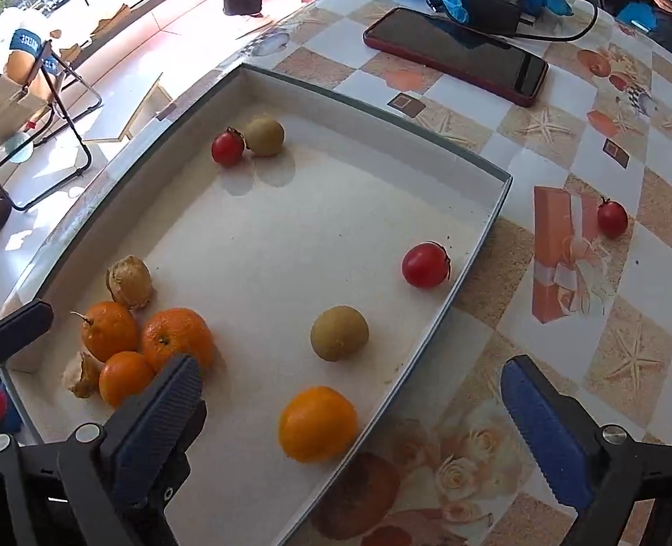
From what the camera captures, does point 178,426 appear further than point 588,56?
No

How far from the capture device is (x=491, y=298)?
187 mm

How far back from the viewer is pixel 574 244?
0.191m

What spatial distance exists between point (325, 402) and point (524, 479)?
11.5 centimetres

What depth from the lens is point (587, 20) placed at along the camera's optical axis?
0.286 meters

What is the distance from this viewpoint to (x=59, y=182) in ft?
3.328

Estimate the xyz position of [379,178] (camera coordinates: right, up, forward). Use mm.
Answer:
(27, 59, 220)

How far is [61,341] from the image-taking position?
198mm

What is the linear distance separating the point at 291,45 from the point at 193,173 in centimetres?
15.7

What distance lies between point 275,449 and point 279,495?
0.025 meters

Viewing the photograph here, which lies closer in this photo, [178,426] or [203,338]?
[178,426]

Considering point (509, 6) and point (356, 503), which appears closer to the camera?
point (356, 503)

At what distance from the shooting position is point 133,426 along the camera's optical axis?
0.240ft

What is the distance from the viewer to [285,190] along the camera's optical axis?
223mm

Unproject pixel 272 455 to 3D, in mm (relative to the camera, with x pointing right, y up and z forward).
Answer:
(-33, -93, 166)

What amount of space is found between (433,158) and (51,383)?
0.297 meters

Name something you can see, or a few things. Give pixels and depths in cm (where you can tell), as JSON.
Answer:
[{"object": "shallow white tray", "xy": [469, 257]}, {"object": "black charger", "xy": [492, 7], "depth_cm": 25.2}]

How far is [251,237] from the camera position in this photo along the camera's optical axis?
0.698ft
